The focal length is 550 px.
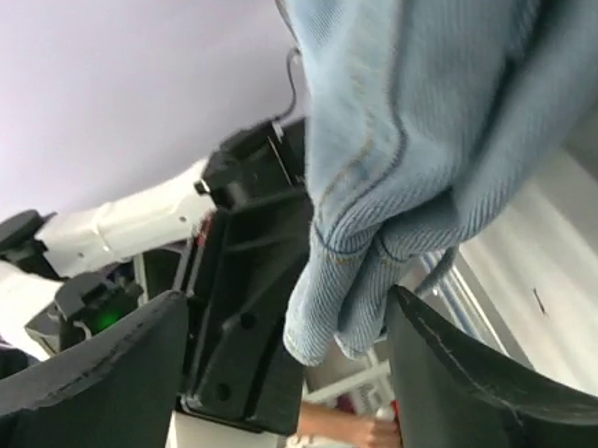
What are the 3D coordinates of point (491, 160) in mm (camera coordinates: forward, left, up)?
(110, -39, 13)

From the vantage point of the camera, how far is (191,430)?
253 mm

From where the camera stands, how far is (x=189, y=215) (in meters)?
0.516

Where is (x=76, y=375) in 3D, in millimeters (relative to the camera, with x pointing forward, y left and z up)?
(86, 35, -24)

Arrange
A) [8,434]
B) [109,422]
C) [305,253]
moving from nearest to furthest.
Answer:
[8,434] → [109,422] → [305,253]

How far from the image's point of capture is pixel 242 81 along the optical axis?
2.673 ft

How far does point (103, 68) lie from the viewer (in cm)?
73.5

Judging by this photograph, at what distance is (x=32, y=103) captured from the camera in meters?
0.738

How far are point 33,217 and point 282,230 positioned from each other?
391 mm

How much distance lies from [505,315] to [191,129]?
0.655m

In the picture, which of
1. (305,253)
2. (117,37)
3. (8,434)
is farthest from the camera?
(117,37)

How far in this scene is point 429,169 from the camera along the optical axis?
0.115 m

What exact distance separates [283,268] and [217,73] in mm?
608

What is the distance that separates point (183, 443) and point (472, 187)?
0.195 metres

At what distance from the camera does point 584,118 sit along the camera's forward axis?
0.127 metres

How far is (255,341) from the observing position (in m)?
0.248

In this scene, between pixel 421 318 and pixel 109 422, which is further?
pixel 421 318

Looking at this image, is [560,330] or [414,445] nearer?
[414,445]

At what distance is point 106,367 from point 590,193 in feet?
0.401

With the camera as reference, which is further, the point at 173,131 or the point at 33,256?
the point at 173,131

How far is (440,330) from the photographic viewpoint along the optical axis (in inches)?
4.19

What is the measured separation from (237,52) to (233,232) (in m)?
0.569

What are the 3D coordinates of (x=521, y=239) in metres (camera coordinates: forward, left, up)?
(0.209, -0.086, -0.006)
